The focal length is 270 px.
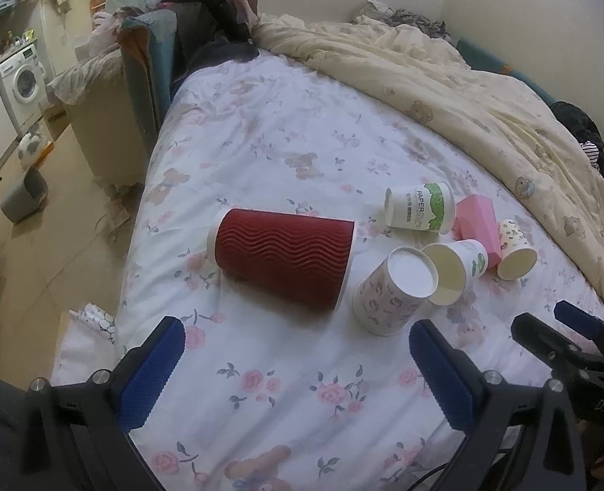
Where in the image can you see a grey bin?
[23, 194]

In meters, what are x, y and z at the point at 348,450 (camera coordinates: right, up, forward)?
(0.040, -0.171, 0.171)

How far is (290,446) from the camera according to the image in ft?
0.55

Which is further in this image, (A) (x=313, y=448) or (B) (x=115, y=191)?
(B) (x=115, y=191)

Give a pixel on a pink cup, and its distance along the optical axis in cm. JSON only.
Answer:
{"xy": [478, 224], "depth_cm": 31.3}

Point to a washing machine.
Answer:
(23, 82)

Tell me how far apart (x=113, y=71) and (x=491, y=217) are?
2.883ft

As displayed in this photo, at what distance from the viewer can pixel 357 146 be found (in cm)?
44.4

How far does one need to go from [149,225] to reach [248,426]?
233mm

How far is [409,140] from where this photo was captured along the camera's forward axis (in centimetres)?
48.8

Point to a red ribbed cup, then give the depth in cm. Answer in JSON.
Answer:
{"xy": [284, 263], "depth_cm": 21.9}

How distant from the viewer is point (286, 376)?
209 mm

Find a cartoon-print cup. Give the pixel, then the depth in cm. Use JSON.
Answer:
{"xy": [515, 250], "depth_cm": 27.7}

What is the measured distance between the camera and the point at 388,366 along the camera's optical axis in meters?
0.23

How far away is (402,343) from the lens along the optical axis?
0.818 feet

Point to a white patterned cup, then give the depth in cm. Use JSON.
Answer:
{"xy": [390, 297], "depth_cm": 21.7}

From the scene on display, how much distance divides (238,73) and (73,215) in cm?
93.0

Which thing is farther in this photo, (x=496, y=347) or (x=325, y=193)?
(x=325, y=193)

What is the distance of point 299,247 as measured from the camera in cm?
21.7

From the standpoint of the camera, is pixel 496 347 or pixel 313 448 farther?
pixel 496 347

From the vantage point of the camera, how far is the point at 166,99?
1.431 ft

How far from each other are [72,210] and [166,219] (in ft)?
3.42

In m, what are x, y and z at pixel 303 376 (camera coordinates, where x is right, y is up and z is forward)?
(0.002, -0.114, 0.213)
